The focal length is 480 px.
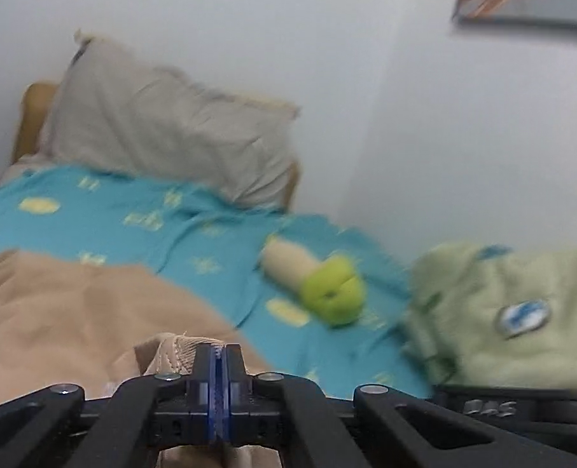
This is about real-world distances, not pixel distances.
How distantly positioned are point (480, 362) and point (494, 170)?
769 millimetres

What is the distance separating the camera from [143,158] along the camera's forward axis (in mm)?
1122

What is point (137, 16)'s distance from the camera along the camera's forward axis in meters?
1.22

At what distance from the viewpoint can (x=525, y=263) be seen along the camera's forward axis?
0.63 metres

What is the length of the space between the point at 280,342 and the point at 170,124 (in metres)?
0.74

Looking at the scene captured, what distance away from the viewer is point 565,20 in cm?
94.9

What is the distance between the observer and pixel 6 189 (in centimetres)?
76.1

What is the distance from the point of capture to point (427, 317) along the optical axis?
67.2 centimetres

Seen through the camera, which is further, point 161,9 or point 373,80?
point 373,80

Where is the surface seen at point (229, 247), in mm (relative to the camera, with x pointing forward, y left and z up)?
(887, 110, -26)

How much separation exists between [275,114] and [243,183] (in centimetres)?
25.5

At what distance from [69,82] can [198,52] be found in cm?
41.2

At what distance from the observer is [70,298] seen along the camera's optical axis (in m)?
0.45

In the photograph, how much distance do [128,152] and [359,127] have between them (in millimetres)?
840

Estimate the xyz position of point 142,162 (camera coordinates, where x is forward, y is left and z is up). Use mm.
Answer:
(1122, 354, 176)

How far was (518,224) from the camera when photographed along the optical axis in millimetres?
1075

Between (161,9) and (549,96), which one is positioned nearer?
(549,96)

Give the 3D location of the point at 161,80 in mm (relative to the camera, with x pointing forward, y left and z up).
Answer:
(1178, 323, 405)

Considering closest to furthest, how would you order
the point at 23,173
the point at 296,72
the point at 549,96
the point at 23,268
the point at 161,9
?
the point at 23,268 → the point at 23,173 → the point at 549,96 → the point at 161,9 → the point at 296,72

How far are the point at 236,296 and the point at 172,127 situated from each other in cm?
62.4

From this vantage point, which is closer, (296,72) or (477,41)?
(477,41)

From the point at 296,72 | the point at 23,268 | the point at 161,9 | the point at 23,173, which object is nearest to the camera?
the point at 23,268

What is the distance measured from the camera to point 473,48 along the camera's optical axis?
1256 mm
